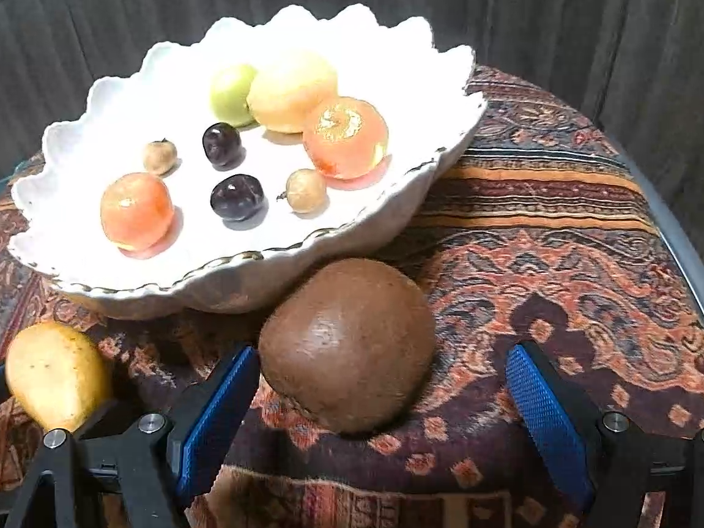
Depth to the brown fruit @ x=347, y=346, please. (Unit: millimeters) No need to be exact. 108
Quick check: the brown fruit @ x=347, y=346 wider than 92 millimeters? no
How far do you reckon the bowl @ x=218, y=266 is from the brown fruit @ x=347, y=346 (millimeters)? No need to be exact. 44
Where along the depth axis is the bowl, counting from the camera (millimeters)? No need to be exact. 96
